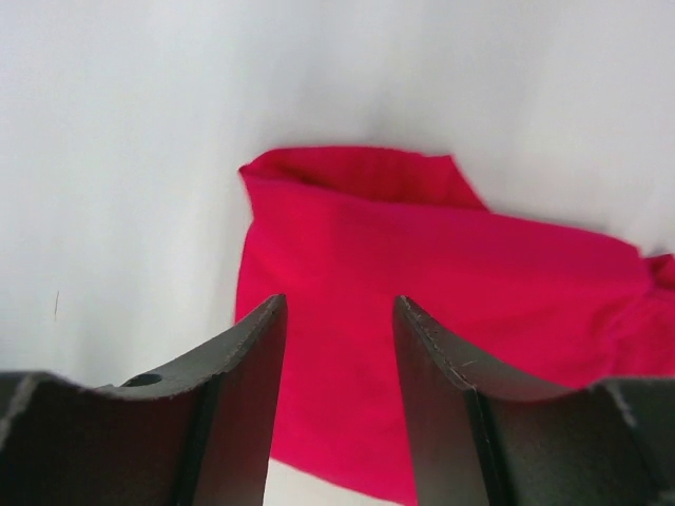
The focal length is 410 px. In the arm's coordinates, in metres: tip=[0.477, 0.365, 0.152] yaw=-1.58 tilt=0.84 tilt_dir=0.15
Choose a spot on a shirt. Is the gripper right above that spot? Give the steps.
Shirt: at (455, 264)
Where the gripper would land: (370, 273)
Gap right in the image ≈ 0.050 m
Gap up in the image ≈ 0.005 m
Image right, in the arm's axes = (cos(yaw), sin(yaw)) = (cos(-1.58), sin(-1.58)) = (-0.009, -1.000)
Image up, in the arm's axes = (-sin(yaw), cos(yaw)) = (1.000, -0.009)
Move = gap right × image right + gap up × image up = 0.050 × (-0.009, -1.000) + 0.005 × (1.000, -0.009) = (0.005, -0.050) m
Target = tip + move = (0.477, 0.365) + (0.005, -0.050) = (0.482, 0.315) m
Distance to move = √(0.005² + (-0.050)²) = 0.050 m
Lined up (within 0.02 m)? 0.050 ≥ 0.02, so no
